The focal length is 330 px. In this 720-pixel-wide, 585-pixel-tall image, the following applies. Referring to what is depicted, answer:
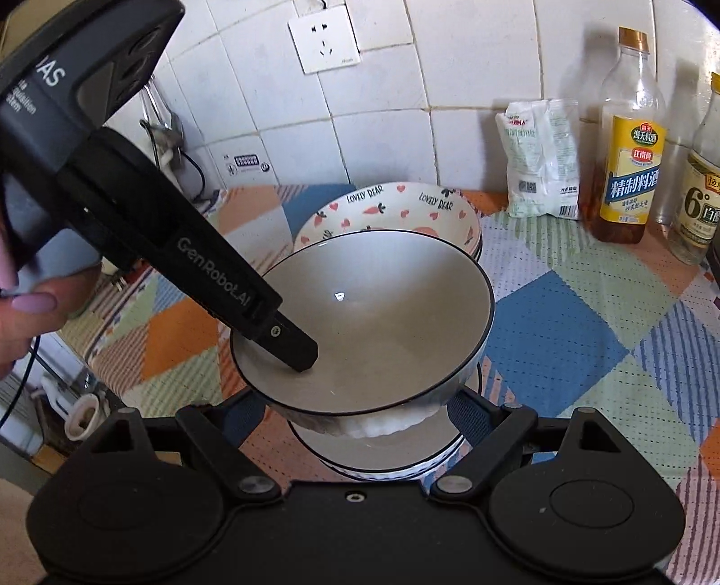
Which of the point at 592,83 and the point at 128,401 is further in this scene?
the point at 128,401

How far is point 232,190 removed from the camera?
0.630 metres

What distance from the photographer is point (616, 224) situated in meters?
0.293

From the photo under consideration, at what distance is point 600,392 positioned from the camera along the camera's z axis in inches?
8.51

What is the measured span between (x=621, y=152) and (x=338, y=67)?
0.364 metres

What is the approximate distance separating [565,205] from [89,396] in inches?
80.17

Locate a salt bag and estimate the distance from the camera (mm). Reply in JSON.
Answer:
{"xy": [542, 157], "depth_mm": 307}

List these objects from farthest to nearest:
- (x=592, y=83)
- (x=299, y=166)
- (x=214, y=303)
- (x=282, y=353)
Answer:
(x=299, y=166) > (x=592, y=83) > (x=282, y=353) > (x=214, y=303)

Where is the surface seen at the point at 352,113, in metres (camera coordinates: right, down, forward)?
(-0.003, -0.286, 0.419)

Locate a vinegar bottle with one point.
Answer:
(698, 202)

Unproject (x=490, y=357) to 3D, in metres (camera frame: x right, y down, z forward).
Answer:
(0.116, 0.037, 0.268)

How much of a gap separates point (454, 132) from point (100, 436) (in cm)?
46.2

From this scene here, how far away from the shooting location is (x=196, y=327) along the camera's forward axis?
1.277 feet

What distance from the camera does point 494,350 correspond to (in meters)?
0.271

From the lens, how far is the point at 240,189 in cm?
62.5

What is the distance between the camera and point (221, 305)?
10.3 cm

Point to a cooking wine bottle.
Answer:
(630, 148)

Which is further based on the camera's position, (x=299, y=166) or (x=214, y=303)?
(x=299, y=166)

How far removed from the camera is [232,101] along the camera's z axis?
46.7 cm

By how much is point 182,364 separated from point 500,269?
37.0 cm
